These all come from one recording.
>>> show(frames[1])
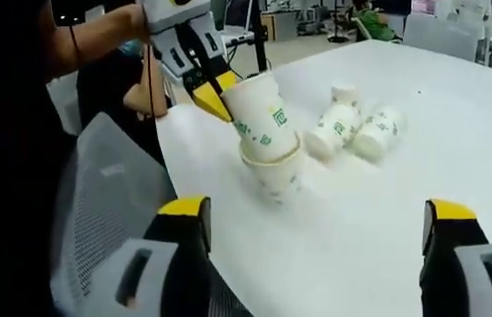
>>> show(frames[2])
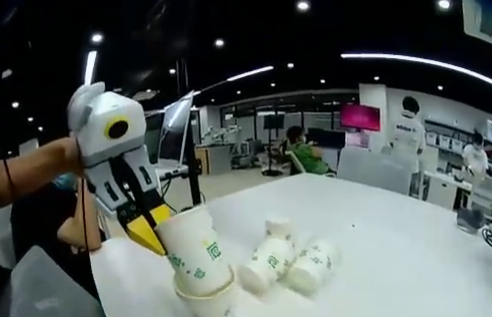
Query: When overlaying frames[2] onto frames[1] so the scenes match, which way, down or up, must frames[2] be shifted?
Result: up
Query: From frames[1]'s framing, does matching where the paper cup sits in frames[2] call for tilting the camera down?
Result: no
